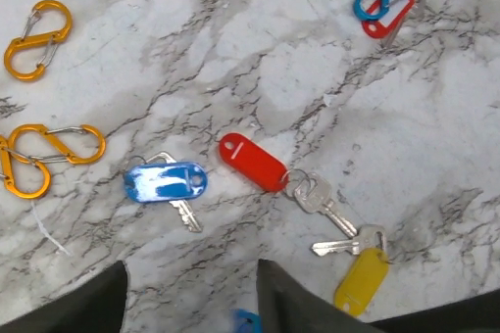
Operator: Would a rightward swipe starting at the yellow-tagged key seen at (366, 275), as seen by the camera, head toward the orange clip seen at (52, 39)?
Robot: no
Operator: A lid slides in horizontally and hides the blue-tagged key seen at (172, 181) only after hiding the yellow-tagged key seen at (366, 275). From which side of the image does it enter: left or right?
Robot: right
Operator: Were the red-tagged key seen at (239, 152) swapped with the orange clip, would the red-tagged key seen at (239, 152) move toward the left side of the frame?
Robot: yes
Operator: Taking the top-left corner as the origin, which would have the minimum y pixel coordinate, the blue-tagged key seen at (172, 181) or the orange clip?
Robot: the orange clip
